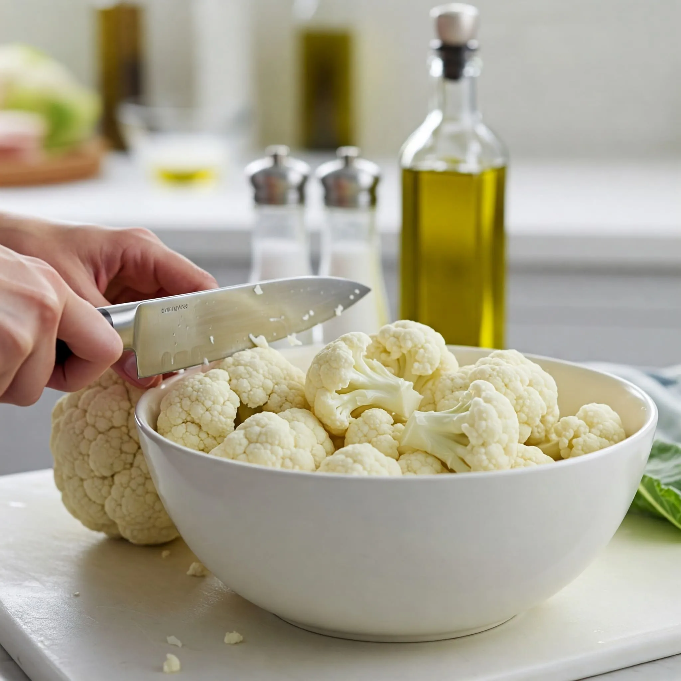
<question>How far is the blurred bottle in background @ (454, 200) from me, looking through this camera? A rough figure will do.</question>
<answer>97 cm</answer>
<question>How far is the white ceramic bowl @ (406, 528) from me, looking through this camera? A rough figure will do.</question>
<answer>66 cm</answer>
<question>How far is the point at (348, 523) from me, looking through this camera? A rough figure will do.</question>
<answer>66 cm</answer>
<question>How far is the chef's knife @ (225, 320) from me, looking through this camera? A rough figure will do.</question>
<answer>79 cm</answer>
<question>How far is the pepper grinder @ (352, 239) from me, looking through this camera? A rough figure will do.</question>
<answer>99 cm</answer>
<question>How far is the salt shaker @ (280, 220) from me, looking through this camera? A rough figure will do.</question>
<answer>99 cm</answer>
